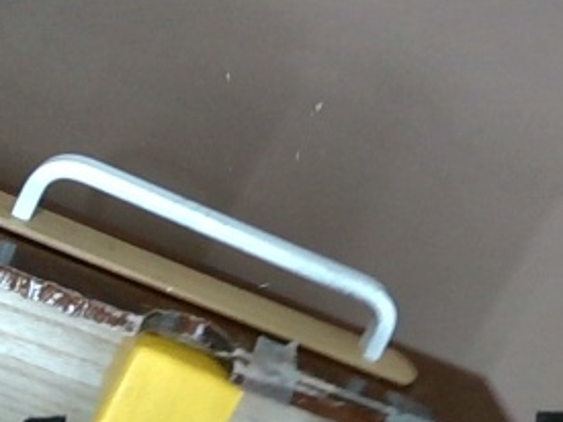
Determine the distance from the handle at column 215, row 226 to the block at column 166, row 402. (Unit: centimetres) 7.2 centimeters
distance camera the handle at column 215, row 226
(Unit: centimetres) 32.8 centimeters
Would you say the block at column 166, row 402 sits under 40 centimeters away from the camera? Yes
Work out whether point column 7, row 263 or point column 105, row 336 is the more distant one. Point column 105, row 336
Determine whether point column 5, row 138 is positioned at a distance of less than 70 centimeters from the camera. Yes
